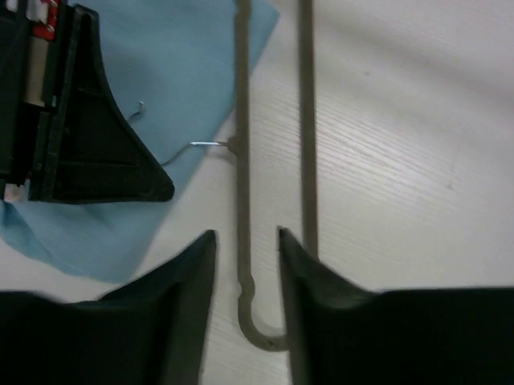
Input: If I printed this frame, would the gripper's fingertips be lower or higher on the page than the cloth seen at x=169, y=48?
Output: lower
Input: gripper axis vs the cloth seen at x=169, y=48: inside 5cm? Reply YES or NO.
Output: NO
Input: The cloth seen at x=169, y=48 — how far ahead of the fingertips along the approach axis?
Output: 18.6cm
